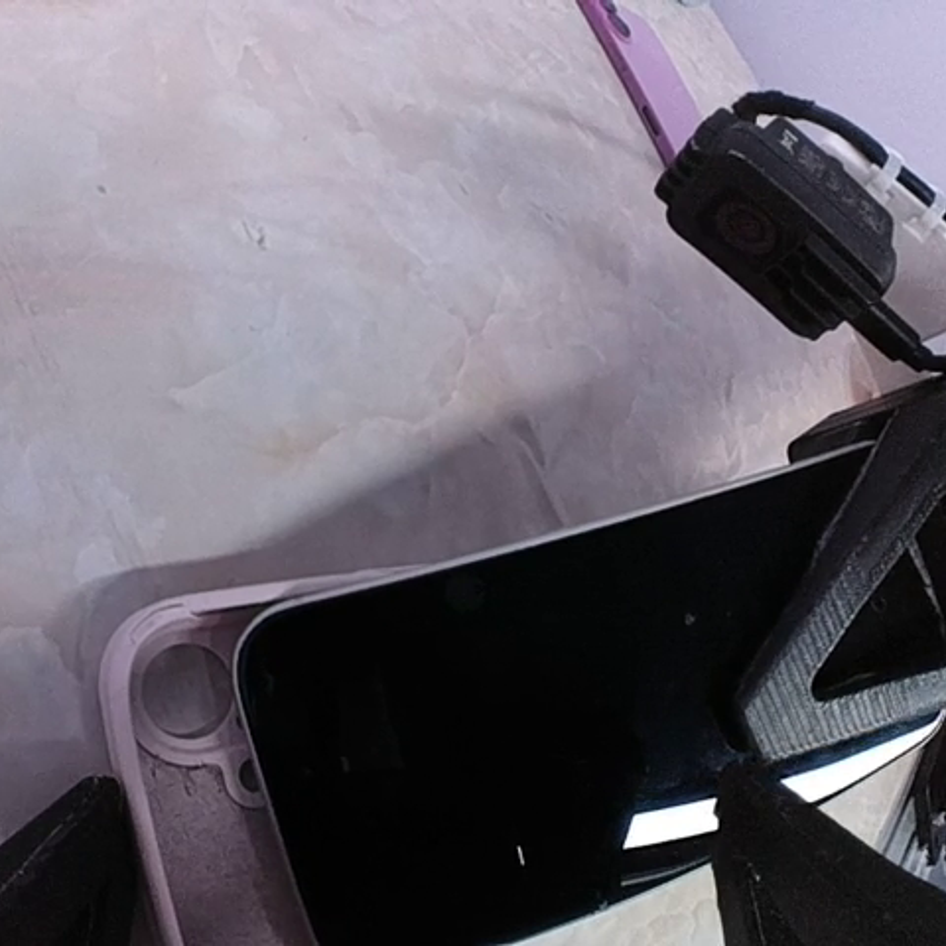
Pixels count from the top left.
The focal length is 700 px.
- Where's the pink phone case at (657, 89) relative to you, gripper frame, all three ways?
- 0.125 m right; 0.130 m up; 0.296 m forward
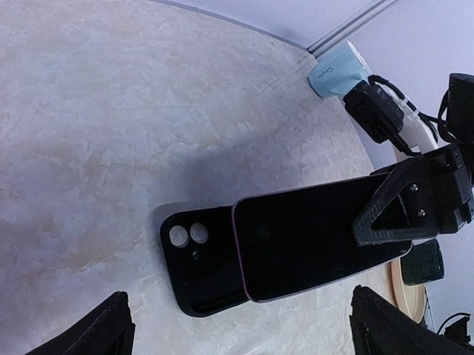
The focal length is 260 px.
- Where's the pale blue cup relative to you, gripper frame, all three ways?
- 0.187 m right; 0.081 m up; 0.397 m forward
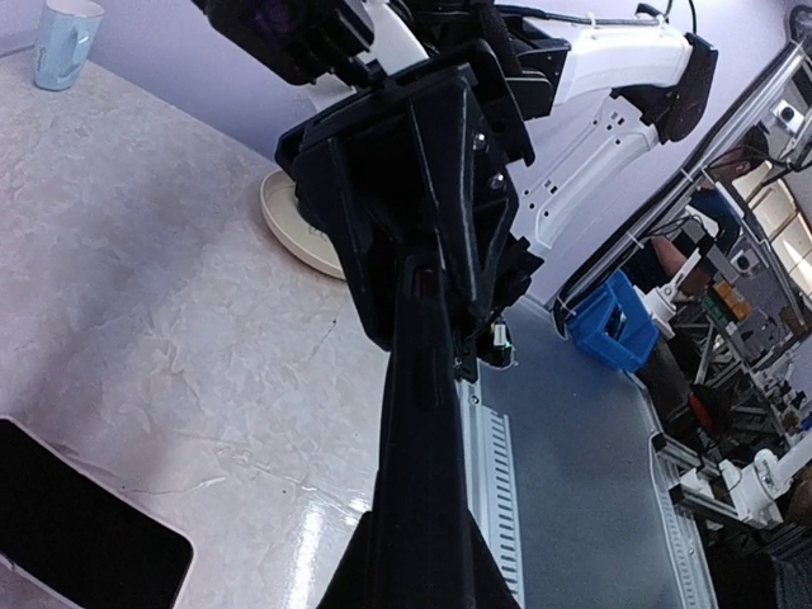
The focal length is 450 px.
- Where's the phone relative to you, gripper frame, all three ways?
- 0.180 m left; 0.103 m down; 0.039 m forward
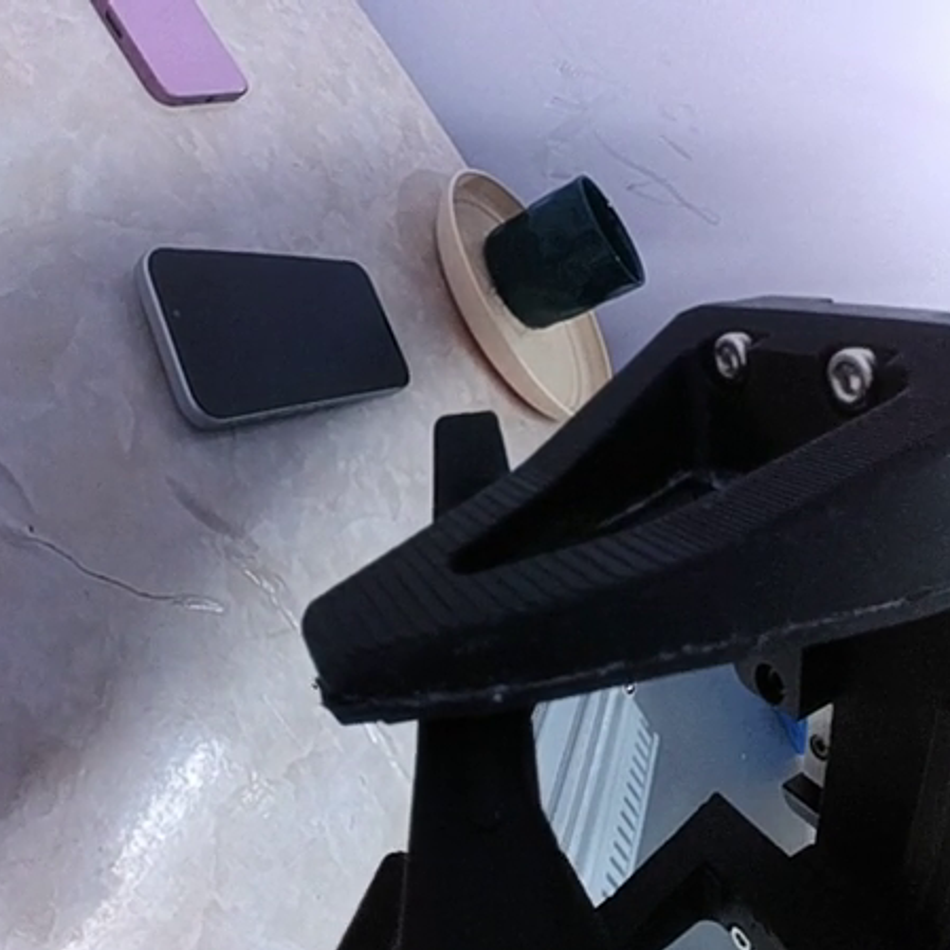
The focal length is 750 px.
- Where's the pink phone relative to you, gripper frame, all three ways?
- 0.133 m left; 0.148 m up; 0.292 m forward
